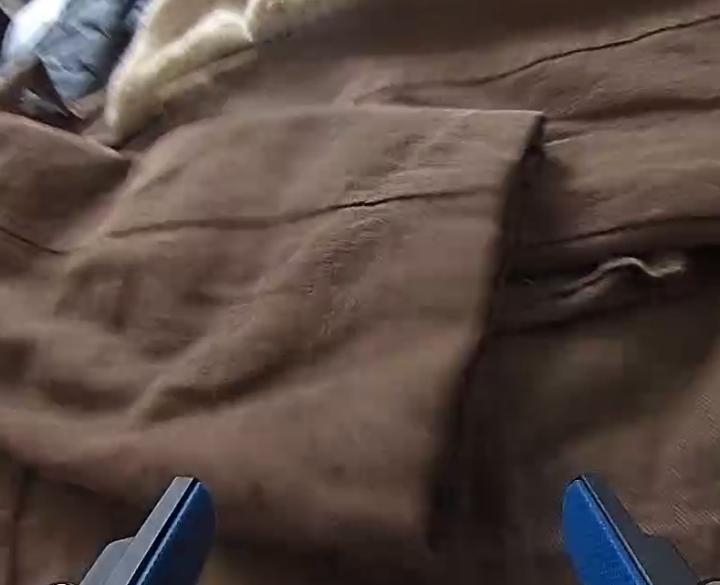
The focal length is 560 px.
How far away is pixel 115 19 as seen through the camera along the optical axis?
53.0 cm

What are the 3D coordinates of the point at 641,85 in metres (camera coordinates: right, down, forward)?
(0.100, -0.076, 0.176)

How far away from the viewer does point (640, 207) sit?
0.490 feet

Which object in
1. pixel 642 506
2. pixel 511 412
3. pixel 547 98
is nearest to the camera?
pixel 642 506

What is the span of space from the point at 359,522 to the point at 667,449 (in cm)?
7.9

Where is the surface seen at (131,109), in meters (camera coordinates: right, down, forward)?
(-0.150, -0.121, 0.337)

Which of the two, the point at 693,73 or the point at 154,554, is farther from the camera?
the point at 693,73

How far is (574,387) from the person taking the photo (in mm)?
142

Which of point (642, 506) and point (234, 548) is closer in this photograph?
point (642, 506)

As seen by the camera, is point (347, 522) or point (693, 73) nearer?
point (347, 522)

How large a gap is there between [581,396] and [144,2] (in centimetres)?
63.4

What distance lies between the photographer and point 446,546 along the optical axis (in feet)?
0.448

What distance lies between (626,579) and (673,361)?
0.080 metres

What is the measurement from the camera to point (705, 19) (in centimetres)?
17.4

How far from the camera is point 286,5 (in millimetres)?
297

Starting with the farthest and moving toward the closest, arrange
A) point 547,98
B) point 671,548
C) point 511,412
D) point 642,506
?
point 547,98, point 511,412, point 642,506, point 671,548

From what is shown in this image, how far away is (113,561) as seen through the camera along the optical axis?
0.258 ft

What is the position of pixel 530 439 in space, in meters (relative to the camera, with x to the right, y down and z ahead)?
(0.045, 0.038, 0.140)

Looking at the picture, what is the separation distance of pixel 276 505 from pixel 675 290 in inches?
4.84

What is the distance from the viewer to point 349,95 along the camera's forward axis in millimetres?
248

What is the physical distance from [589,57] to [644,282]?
0.332ft

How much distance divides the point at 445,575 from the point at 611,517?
0.064 metres

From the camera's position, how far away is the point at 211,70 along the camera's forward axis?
30.5cm
